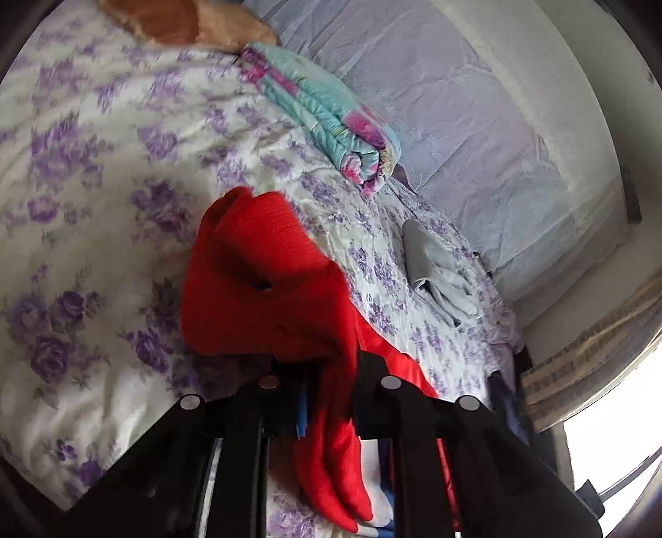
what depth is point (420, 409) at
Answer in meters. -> around 0.064 meters
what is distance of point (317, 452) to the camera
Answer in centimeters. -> around 8.7 centimeters
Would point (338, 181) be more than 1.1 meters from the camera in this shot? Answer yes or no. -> no
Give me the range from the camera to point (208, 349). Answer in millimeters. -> around 100 millimeters
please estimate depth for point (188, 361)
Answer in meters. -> around 0.105 meters
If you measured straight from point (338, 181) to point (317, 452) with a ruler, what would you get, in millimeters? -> around 408 millimeters
